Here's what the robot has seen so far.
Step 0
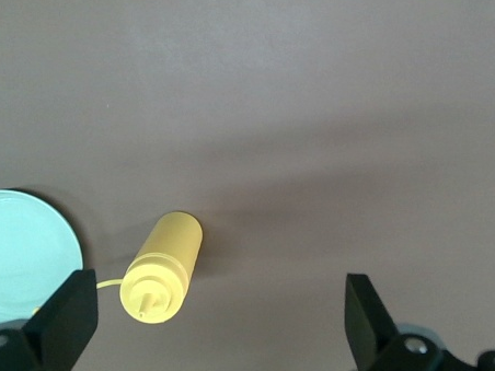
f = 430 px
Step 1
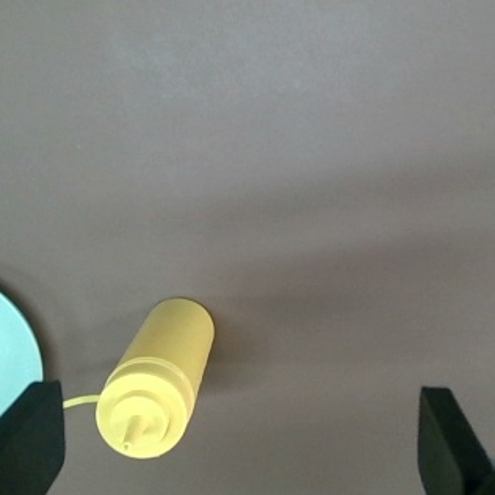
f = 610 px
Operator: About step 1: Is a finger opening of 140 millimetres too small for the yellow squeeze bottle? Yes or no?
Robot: No.
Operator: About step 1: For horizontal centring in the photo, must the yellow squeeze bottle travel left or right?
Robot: Right.
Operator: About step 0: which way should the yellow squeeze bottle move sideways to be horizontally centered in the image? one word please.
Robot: Right.
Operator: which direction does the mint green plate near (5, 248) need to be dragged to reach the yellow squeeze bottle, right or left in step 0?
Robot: Right.
